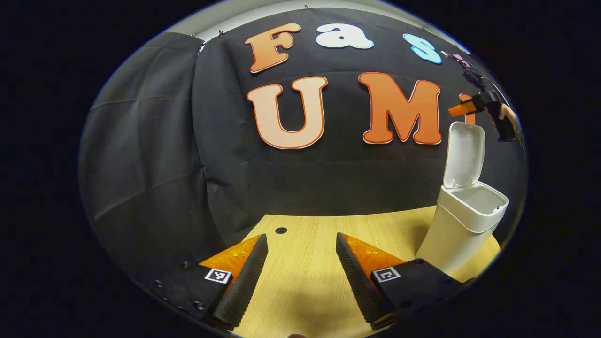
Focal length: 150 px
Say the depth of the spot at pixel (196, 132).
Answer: About 0.437m.
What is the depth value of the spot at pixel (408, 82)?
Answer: About 0.363m.
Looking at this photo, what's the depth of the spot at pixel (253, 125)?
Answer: About 0.583m.
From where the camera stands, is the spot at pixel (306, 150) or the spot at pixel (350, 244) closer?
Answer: The spot at pixel (350, 244).
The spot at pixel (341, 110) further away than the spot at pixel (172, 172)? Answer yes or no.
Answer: Yes.
